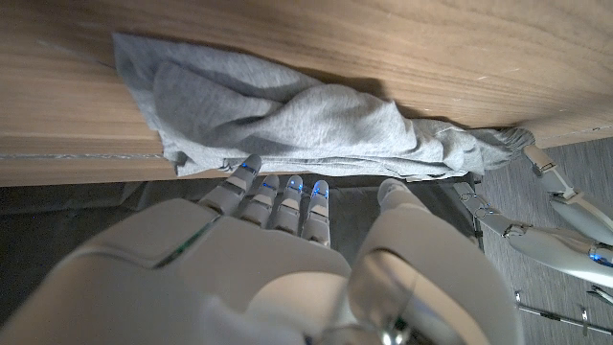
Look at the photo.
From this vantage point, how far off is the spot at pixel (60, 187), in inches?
16.6 inches or so.
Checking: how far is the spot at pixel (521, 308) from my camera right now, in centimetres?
It's roughly 150.3 centimetres from the lens.
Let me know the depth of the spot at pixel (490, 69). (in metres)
0.133 metres or so.
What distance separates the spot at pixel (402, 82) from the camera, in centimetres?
13.7 centimetres or so.
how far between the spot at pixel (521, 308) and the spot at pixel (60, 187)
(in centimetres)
Somewhere around 244.5 centimetres.
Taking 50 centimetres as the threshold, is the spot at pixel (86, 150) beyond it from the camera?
nope
